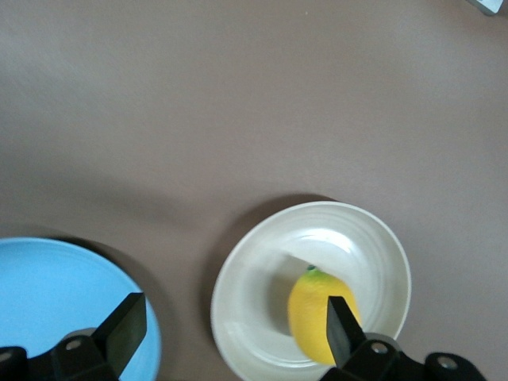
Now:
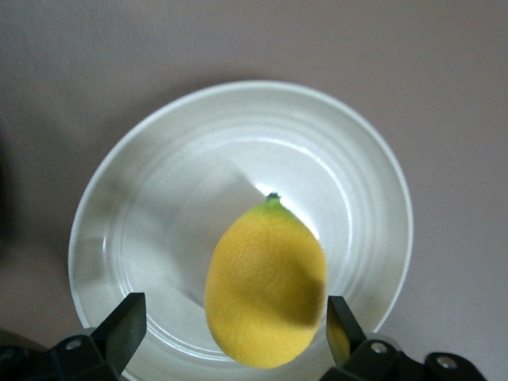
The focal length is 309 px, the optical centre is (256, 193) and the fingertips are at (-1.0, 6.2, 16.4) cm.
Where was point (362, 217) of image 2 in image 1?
[376, 264]
